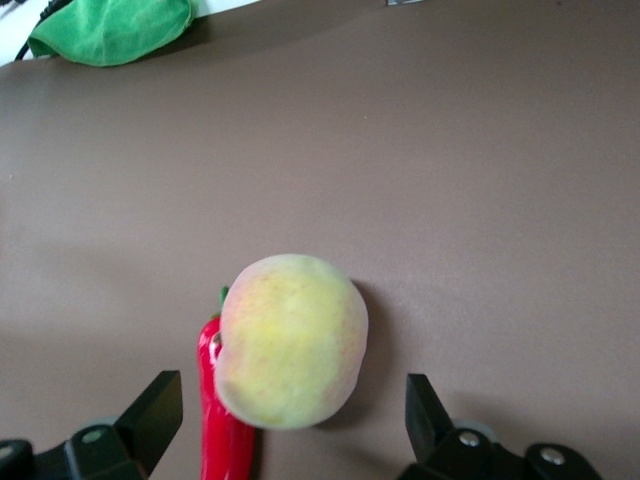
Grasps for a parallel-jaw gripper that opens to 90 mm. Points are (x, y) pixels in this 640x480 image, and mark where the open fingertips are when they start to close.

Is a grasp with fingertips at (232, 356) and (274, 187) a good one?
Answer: No

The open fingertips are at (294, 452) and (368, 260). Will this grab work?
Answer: No

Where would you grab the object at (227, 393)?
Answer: [[270, 441], [294, 247]]

